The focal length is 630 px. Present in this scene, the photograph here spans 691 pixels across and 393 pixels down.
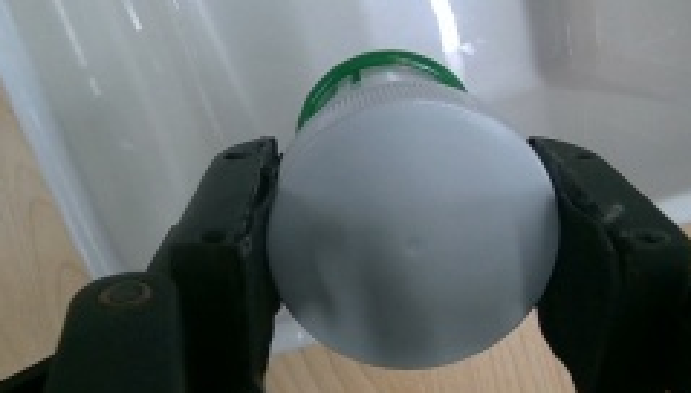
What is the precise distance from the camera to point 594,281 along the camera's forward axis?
3.06 inches

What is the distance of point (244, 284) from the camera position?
0.243 feet

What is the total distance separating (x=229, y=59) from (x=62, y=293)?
123 millimetres

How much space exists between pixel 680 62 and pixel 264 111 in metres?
0.151

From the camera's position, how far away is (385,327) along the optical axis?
9.0 cm

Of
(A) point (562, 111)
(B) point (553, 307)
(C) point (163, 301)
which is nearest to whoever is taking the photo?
(C) point (163, 301)

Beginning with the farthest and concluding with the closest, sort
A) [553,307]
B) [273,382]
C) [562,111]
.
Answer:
[273,382] > [562,111] > [553,307]

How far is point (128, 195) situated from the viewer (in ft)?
0.841

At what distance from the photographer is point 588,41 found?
24.9 centimetres

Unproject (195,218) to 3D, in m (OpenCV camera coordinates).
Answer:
(-0.019, 0.003, 0.079)

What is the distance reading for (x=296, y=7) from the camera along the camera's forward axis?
0.786ft

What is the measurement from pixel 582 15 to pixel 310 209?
20.3cm

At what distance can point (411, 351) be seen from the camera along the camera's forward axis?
90 mm

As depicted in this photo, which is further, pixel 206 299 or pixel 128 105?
pixel 128 105

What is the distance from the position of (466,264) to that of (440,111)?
21mm

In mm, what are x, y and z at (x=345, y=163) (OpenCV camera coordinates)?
(0, -5, 84)

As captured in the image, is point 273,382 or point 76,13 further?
point 273,382

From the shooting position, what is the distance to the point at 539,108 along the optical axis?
24.1cm

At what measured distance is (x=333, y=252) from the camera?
0.286 ft

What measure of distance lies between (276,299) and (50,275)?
20.9cm

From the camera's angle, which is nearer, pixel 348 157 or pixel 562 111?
pixel 348 157

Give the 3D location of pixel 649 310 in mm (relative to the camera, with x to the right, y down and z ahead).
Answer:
(35, 13, 73)

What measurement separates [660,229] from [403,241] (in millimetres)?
32
